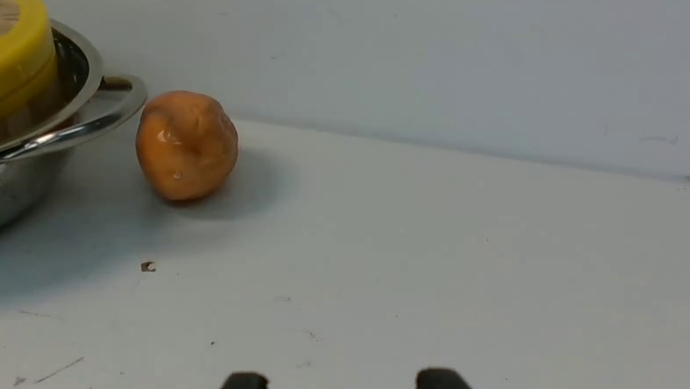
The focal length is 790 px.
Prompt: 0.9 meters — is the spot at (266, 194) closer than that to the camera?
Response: Yes.

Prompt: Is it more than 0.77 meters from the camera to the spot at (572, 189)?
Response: No.

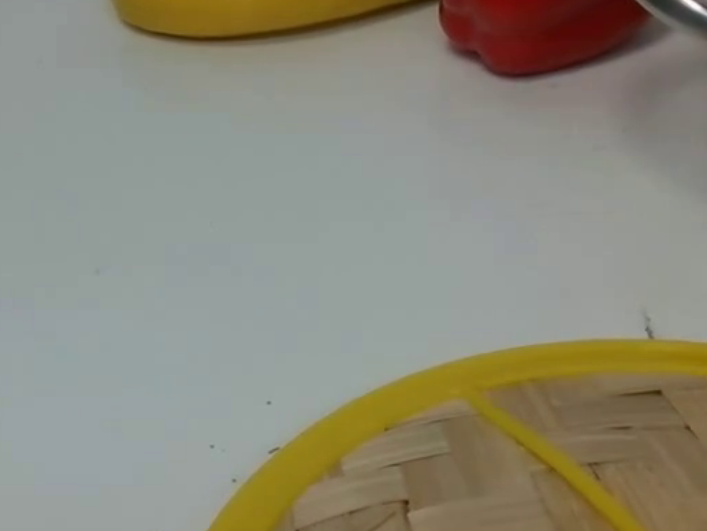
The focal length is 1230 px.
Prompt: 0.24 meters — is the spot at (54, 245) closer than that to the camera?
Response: No.

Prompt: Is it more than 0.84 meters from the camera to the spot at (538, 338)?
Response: No.

